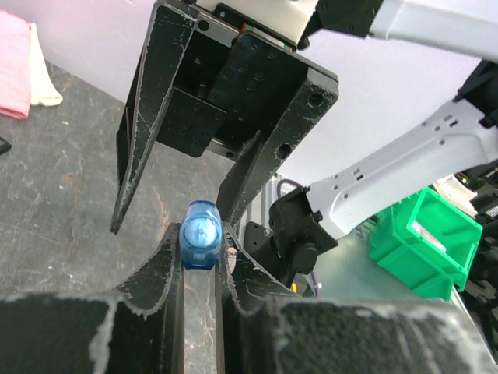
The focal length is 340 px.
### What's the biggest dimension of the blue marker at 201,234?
2.3 cm

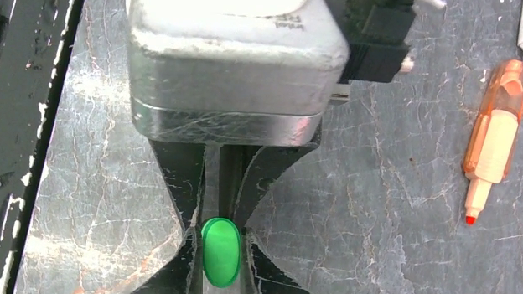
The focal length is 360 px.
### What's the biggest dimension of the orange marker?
11.6 cm

